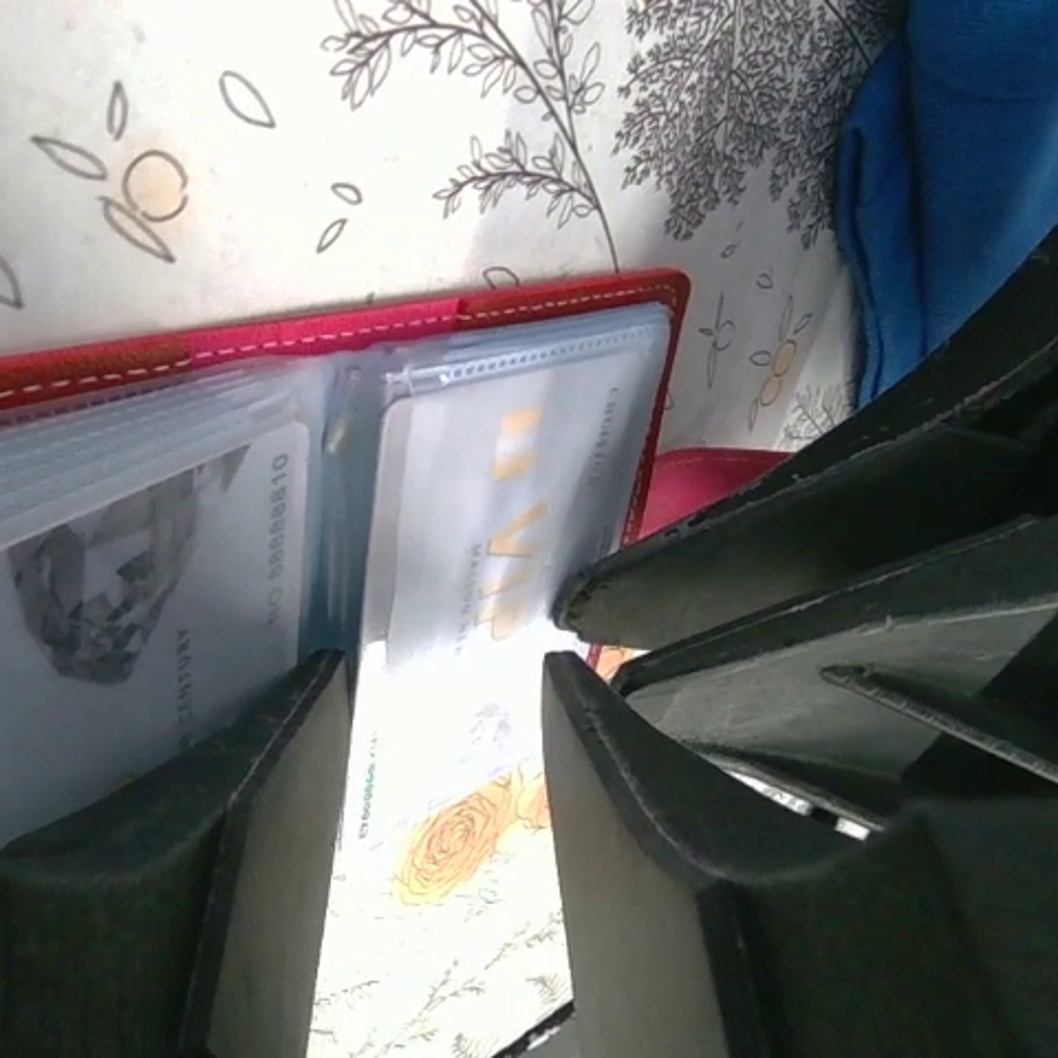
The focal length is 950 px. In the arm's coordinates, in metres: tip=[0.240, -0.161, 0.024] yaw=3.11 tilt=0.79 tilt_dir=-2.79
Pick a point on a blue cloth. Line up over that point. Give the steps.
Blue cloth: pixel (1041, 104)
Going straight down, the gripper lands at: (407, 630)
Gap right in the image ≈ 0.140 m
Gap up in the image ≈ 0.067 m
Image right, in the arm's axes = (cos(yaw), sin(yaw)) = (cos(3.11), sin(3.11)) = (-1.000, 0.032)
Image up, in the arm's axes = (-sin(yaw), cos(yaw)) = (-0.032, -1.000)
Move = gap right × image right + gap up × image up = 0.140 × (-1.000, 0.032) + 0.067 × (-0.032, -1.000) = (-0.142, -0.063) m
Goal = tip + move = (0.240, -0.161) + (-0.142, -0.063) = (0.098, -0.224) m
Length of the move = √((-0.142)² + (-0.063)²) = 0.155 m
Already lined up (within 0.02 m)? 0.155 ≥ 0.02, so no
